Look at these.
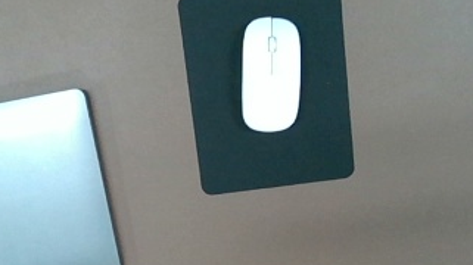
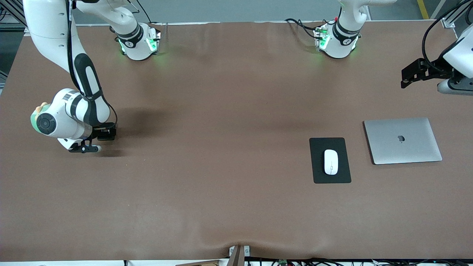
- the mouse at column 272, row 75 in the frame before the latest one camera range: 57 cm
